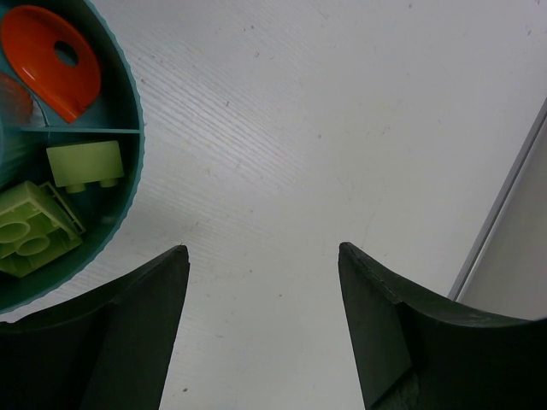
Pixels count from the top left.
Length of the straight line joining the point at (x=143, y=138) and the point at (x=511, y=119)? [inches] 18.1 inches
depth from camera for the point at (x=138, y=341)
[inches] 3.7 inches
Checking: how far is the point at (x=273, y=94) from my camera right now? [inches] 10.5 inches
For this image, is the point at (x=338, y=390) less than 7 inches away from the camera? no
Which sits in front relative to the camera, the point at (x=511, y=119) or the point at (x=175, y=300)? the point at (x=175, y=300)
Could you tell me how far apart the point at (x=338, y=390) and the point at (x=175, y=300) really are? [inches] 12.5 inches
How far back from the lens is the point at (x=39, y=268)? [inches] 6.2 inches
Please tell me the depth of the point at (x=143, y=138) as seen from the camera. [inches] 5.6 inches
